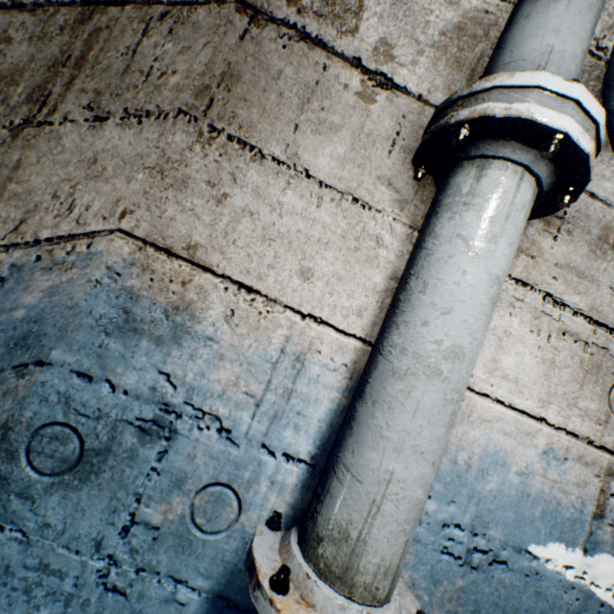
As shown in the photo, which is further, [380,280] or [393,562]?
[380,280]

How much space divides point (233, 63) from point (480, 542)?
1.39 meters

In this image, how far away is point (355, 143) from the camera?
82cm

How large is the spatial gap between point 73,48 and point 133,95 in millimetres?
165

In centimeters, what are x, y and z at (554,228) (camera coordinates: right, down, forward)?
(71, -23, 89)

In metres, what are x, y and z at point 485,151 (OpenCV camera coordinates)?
(0.39, -0.34, 0.67)

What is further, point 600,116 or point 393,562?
point 600,116

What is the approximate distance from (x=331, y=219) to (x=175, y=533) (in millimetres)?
833

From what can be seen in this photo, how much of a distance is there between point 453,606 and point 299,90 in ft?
4.53

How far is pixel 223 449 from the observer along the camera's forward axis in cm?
72

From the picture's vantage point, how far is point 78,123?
0.73 metres

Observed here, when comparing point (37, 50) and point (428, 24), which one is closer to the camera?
point (37, 50)

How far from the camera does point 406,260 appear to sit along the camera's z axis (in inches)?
32.4

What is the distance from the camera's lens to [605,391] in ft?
2.90

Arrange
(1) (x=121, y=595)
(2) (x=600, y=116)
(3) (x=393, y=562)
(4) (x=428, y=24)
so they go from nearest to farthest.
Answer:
(3) (x=393, y=562)
(2) (x=600, y=116)
(1) (x=121, y=595)
(4) (x=428, y=24)

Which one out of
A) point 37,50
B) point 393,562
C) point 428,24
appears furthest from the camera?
point 428,24

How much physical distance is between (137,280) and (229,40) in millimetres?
653

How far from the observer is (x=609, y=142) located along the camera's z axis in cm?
89

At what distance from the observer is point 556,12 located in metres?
0.72

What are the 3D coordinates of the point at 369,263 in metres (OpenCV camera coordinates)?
(0.17, -0.11, 0.81)

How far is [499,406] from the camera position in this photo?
83cm

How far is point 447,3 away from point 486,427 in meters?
1.13

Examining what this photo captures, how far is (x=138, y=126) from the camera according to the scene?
2.45 feet
